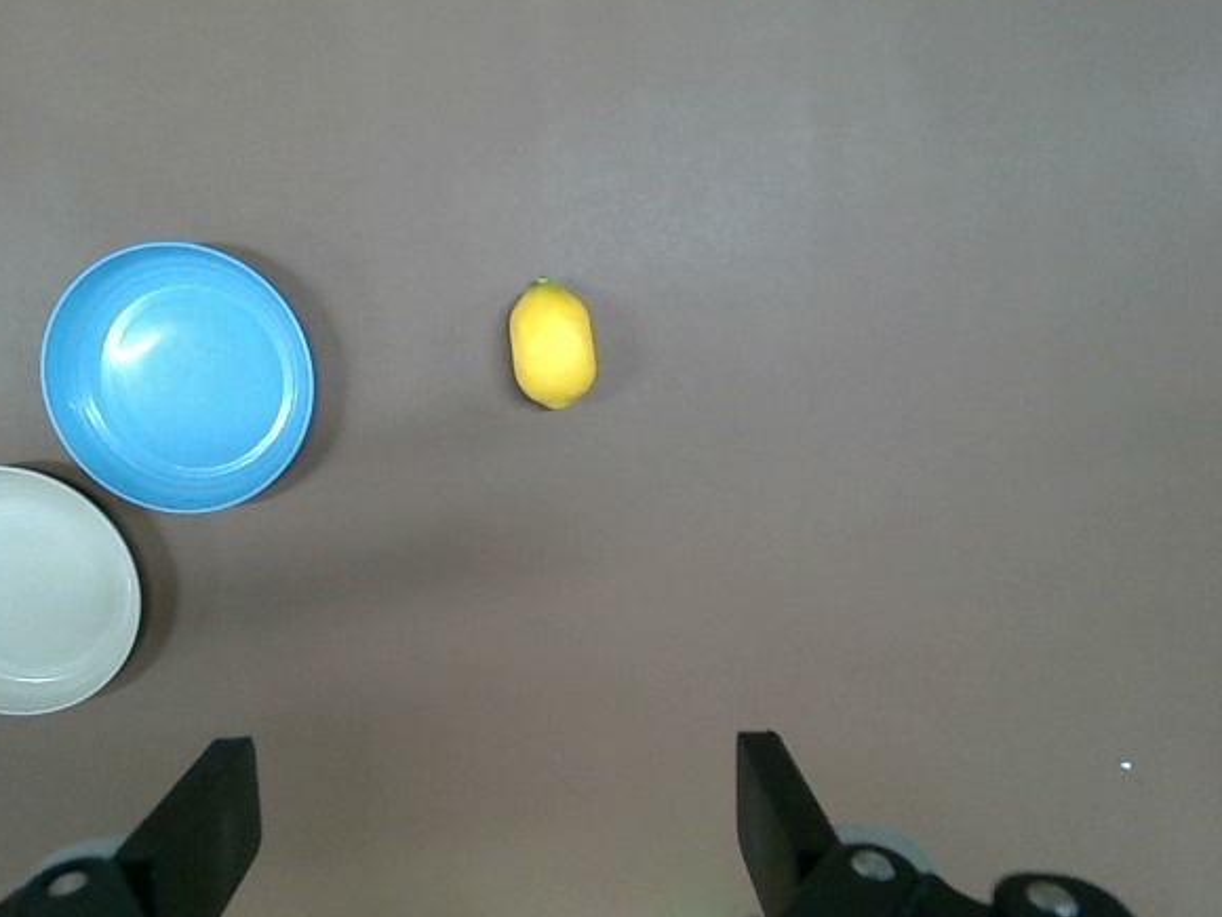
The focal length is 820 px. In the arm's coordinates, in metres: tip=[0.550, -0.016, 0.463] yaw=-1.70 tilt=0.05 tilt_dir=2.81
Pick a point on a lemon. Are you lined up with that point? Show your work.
Lemon: pixel (550, 319)
Spot straight below the gripper: (538, 425)
Offset right in the image: about 0.011 m
Offset up in the image: about 0.081 m
Image right, in the arm's axes = (cos(yaw), sin(yaw)) = (cos(-1.70), sin(-1.70)) = (-0.129, -0.992)
Image up, in the arm's axes = (-sin(yaw), cos(yaw)) = (0.992, -0.129)
Move = offset right * image right + offset up * image up = 0.011 * (-0.129, -0.992) + 0.081 * (0.992, -0.129) = (0.079, -0.021) m
Target = tip + move = (0.550, -0.016) + (0.079, -0.021) = (0.629, -0.037) m
Distance to move = sqrt(0.079^2 + (-0.021)^2) = 0.082 m
Lined up (within 0.02 m)? 0.082 >= 0.02, so no
